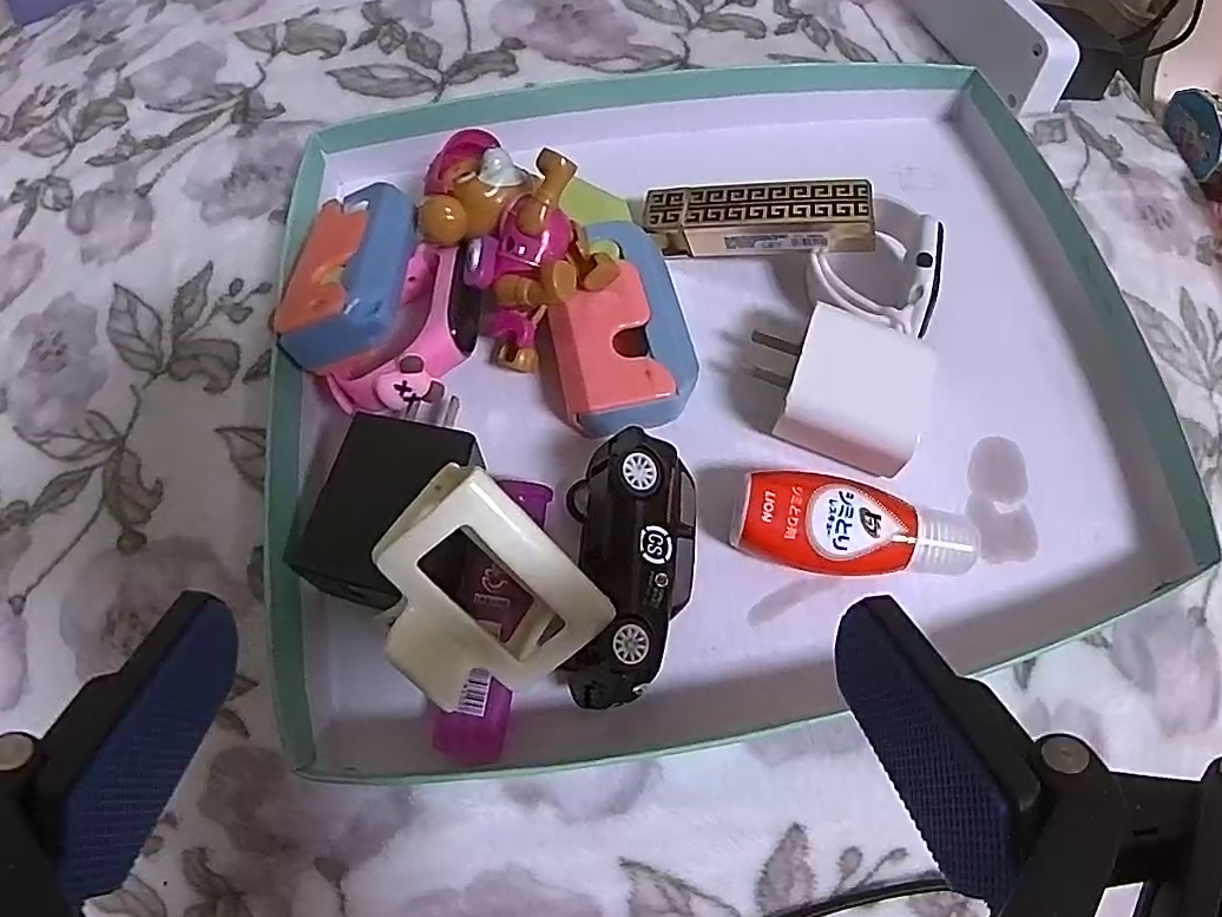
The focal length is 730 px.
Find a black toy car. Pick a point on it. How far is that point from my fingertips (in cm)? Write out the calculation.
Where the fingertips would meet: at (536, 585), depth: about 12.9 cm
Black toy car: at (636, 558), depth: about 17.3 cm
Ahead = object depth - fingertip depth = 17.3 - 12.9 = 4.4 cm
Right of the fingertips: about 2.5 cm
Down from the fingertips: about 0.6 cm
Straight-line distance = sqrt(ahead^2 + right^2 + down^2) = sqrt(4.4^2 + 2.5^2 + 0.6^2) = 5.1 cm
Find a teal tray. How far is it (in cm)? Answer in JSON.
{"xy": [1084, 257], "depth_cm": 21.5}
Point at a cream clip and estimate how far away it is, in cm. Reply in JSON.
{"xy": [488, 594], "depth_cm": 18.7}
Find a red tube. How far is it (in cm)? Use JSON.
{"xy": [830, 523], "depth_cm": 18.3}
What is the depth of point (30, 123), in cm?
35.8
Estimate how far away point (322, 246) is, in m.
0.228
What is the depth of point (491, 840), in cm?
17.2
